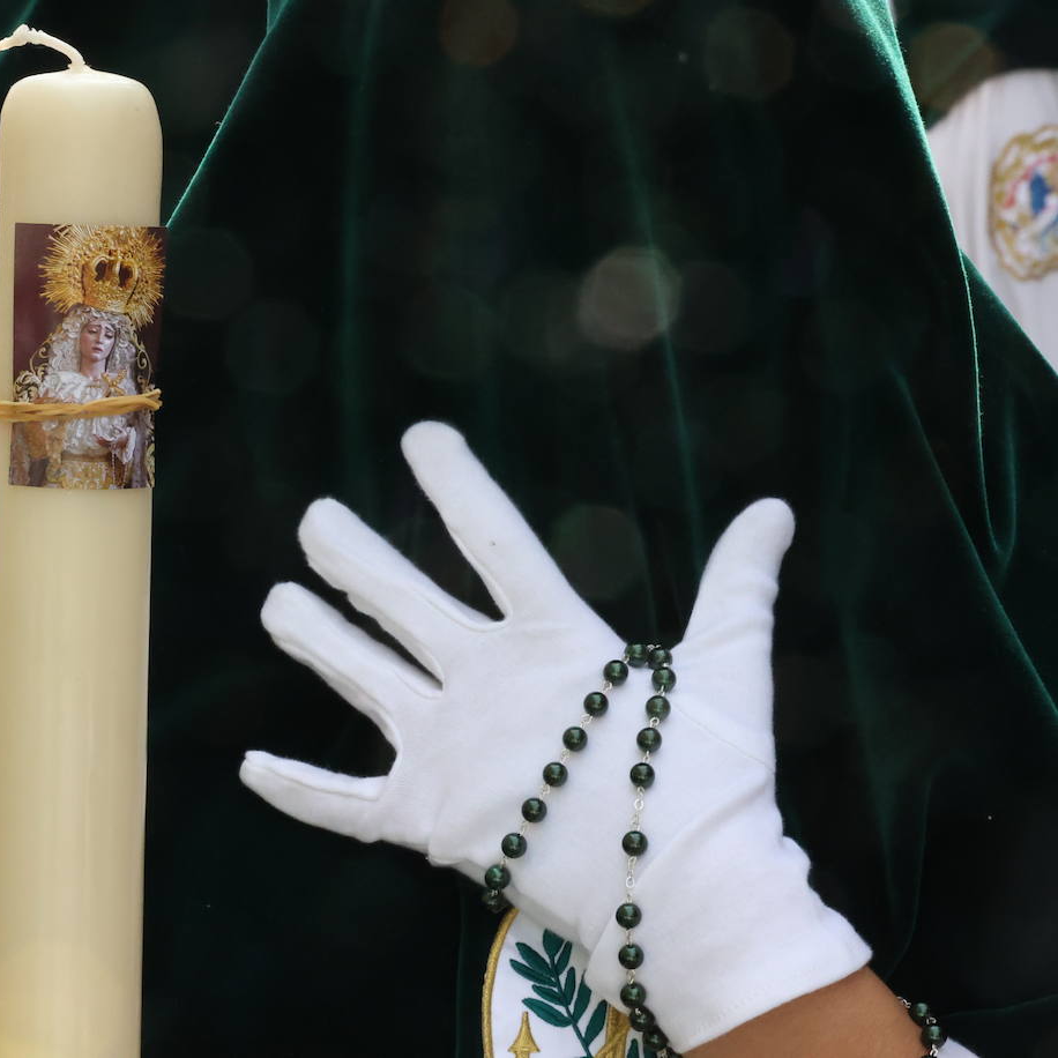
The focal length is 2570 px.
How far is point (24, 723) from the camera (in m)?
0.879
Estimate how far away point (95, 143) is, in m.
0.871
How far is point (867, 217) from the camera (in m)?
1.021
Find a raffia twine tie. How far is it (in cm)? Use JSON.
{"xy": [69, 410], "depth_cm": 87.1}
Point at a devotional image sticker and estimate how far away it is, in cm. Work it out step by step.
Position in the image: (86, 354)
Opposite edges: (79, 487), (89, 228)
Span in pixels = √((89 - 79)² + (487 - 228)²) = 259 px
True span ≈ 8.9 cm
Distance from the camera = focal length × true span / span in pixels = 2570 × 8.9 / 259 = 88.3 cm
